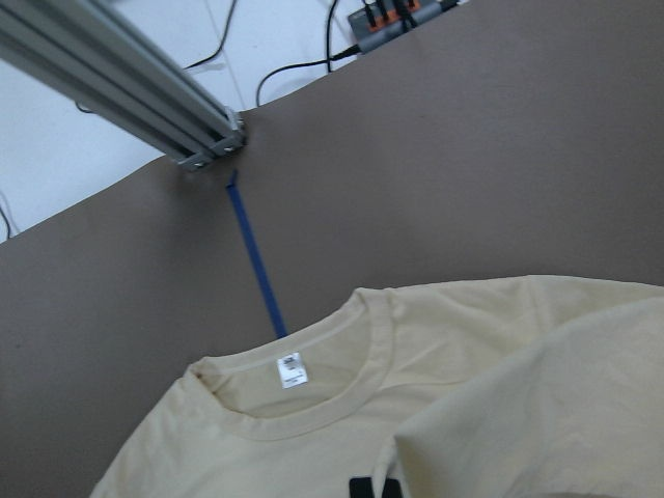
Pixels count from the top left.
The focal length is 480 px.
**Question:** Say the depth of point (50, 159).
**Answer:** approx. 63.7 cm

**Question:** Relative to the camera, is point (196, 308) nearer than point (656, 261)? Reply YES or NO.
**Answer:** NO

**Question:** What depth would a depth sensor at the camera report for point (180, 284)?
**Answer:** approx. 44.0 cm

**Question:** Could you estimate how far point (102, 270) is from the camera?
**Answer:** approx. 46.5 cm

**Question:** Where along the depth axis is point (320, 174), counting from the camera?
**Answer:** approx. 41.8 cm

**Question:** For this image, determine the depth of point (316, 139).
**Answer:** approx. 42.3 cm

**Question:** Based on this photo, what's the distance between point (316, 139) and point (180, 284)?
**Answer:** approx. 18.2 cm

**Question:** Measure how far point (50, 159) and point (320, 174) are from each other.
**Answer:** approx. 42.9 cm

